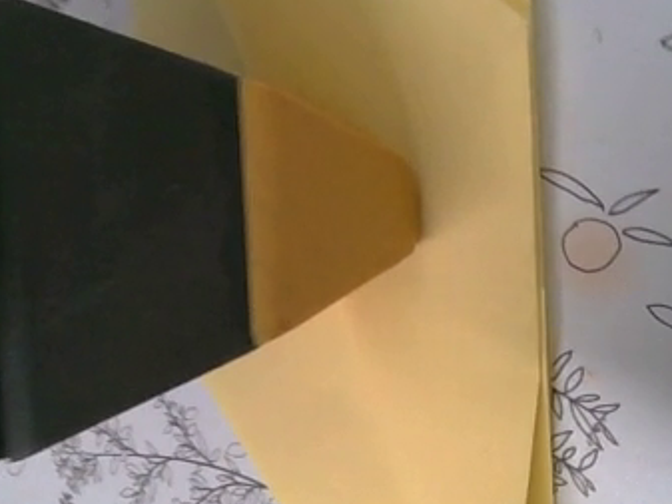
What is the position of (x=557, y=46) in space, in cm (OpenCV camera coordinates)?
(3.2, -3.0, 11.7)

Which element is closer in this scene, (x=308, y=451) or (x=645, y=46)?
(x=645, y=46)

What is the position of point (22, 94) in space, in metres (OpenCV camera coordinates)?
(-0.038, -0.019, 0.094)

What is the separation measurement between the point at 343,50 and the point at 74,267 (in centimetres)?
6.8

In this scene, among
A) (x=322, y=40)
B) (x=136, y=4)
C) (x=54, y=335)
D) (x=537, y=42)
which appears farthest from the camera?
(x=136, y=4)

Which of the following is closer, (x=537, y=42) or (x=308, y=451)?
(x=537, y=42)

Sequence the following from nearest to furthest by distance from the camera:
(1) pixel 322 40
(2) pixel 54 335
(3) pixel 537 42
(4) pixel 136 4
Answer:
(2) pixel 54 335, (3) pixel 537 42, (1) pixel 322 40, (4) pixel 136 4

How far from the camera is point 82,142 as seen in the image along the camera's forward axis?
0.316 ft

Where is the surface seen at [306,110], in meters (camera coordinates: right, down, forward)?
(-0.004, -0.019, 0.108)

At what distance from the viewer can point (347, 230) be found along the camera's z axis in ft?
0.380

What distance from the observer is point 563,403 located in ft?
0.394

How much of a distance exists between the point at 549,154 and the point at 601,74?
1.3 centimetres

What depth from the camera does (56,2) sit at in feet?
0.651

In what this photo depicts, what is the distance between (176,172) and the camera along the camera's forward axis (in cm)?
10.0

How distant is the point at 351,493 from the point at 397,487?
0.037 ft

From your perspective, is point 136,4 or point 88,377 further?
point 136,4

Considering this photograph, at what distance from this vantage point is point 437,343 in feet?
0.437

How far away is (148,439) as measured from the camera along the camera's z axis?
0.187 meters

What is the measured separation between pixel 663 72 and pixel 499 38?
1.00 inches

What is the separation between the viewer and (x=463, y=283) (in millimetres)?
129

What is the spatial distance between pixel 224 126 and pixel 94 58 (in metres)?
0.018

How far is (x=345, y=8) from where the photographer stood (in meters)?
0.140

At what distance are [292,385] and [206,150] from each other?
0.068m
